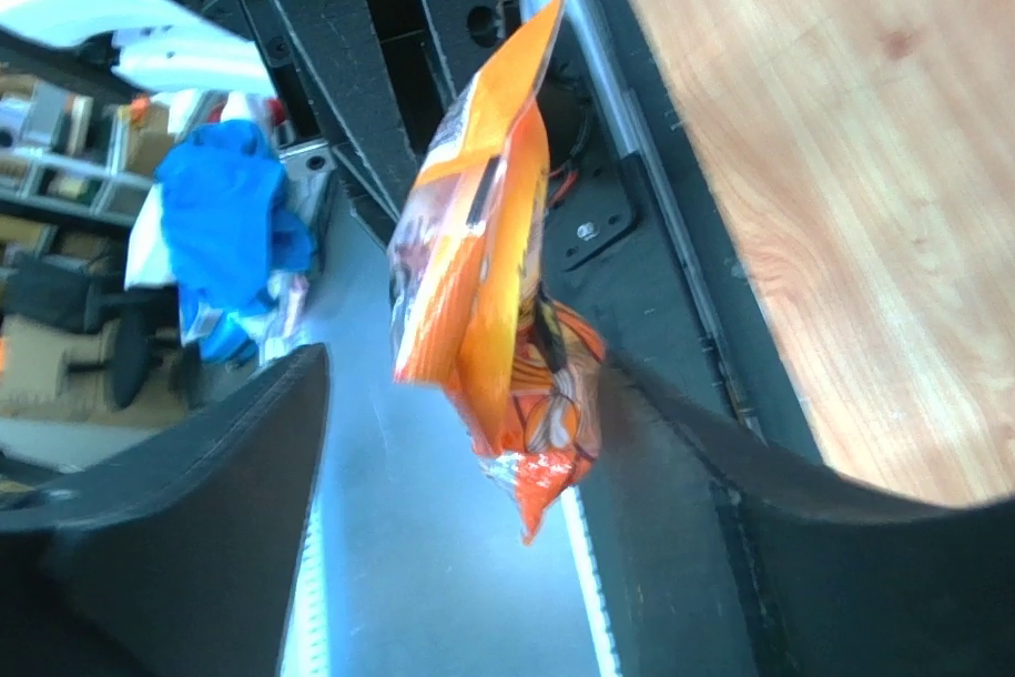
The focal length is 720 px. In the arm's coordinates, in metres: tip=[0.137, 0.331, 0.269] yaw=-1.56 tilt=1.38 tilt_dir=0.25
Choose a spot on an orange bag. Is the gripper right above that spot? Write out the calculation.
Orange bag: at (491, 342)
Where the gripper would land: (939, 458)
Error right in the picture ≈ 0.031 m (measured parallel to the ground, though from here the point appears left of the landing spot)
Error up in the picture ≈ -0.007 m (measured parallel to the ground, though from here the point appears above the landing spot)
Picture right, in the arm's axes = (cos(yaw), sin(yaw)) = (cos(-1.56), sin(-1.56)) = (0.011, -1.000)
Picture up, in the arm's axes = (-sin(yaw), cos(yaw)) = (1.000, 0.011)
Move = error right × picture right + error up × picture up = 0.031 × (0.011, -1.000) + (-0.007) × (1.000, 0.011) = (-0.007, -0.031) m
New position = tip + move = (0.137, 0.331) + (-0.007, -0.031) = (0.130, 0.300) m
Length of the move = √((-0.007)² + (-0.031)²) = 0.032 m
Lined up (within 0.02 m)? 0.032 ≥ 0.02, so no
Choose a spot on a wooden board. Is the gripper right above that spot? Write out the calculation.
Wooden board: at (910, 29)
Where the gripper would land: (939, 458)
Error right in the picture ≈ 0.036 m (measured parallel to the ground, though from here the point appears left of the landing spot)
Error up in the picture ≈ 0.199 m
Picture right, in the arm's axes = (cos(yaw), sin(yaw)) = (cos(-1.56), sin(-1.56)) = (0.011, -1.000)
Picture up, in the arm's axes = (-sin(yaw), cos(yaw)) = (1.000, 0.011)
Move = error right × picture right + error up × picture up = 0.036 × (0.011, -1.000) + 0.199 × (1.000, 0.011) = (0.199, -0.034) m
New position = tip + move = (0.137, 0.331) + (0.199, -0.034) = (0.336, 0.297) m
Length of the move = √(0.199² + (-0.034)²) = 0.202 m
Lined up (within 0.02 m)? 0.202 ≥ 0.02, so no
